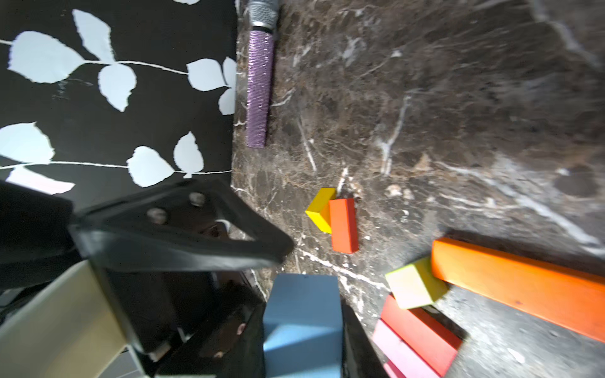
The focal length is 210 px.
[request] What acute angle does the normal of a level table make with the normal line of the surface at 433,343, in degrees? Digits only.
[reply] 1
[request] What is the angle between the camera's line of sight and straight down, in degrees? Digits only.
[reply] 54
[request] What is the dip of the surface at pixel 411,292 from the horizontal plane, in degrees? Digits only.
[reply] 0
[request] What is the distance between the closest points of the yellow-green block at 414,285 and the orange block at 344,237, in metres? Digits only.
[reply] 0.057
